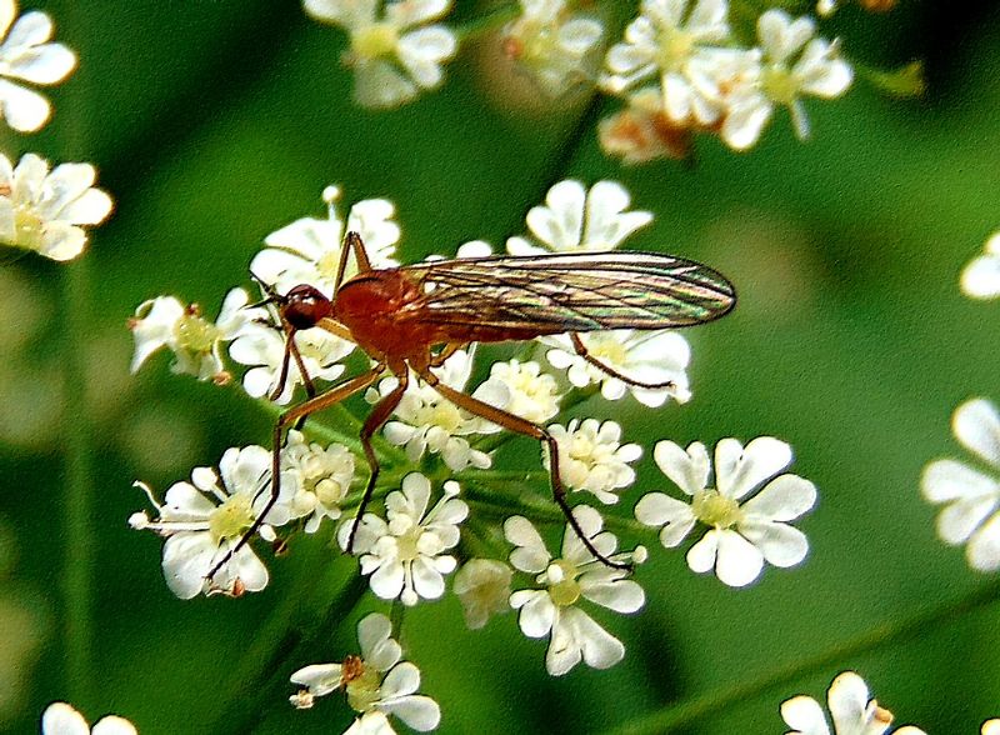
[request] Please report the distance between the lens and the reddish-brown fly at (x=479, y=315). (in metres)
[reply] Close to 0.047m.
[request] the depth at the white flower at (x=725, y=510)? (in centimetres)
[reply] Close to 4.7cm.
